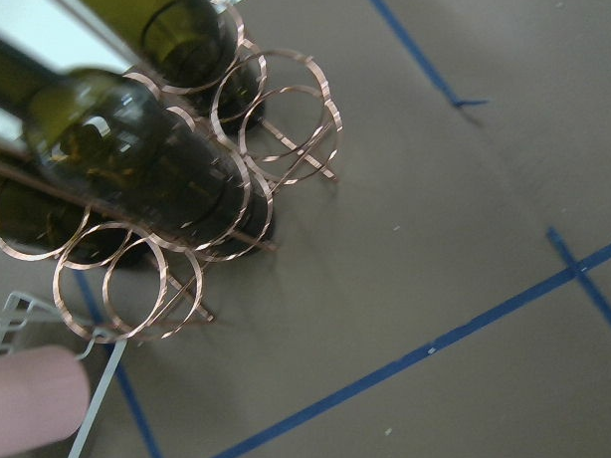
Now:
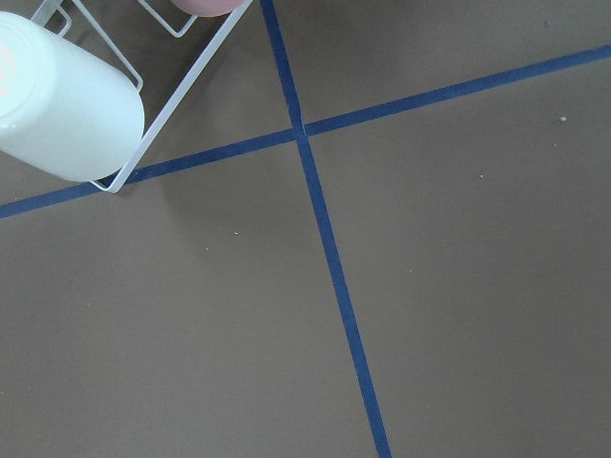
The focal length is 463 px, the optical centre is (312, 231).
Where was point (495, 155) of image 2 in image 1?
out of view
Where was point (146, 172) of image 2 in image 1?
out of view
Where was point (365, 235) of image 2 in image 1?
out of view
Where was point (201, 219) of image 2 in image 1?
out of view
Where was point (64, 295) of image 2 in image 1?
out of view
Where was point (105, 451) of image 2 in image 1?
out of view
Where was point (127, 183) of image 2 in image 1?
out of view
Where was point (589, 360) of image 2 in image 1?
out of view
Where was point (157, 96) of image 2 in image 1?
out of view
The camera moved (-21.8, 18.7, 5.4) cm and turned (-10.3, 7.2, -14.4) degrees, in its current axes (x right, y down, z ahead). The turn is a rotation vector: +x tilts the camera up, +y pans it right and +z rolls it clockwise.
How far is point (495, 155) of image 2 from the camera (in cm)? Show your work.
Match in image 1: out of view, so can't triangulate
Depth ≈ 35.4 cm
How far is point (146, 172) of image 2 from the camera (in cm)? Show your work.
Match in image 1: out of view, so can't triangulate
Depth ≈ 36.2 cm
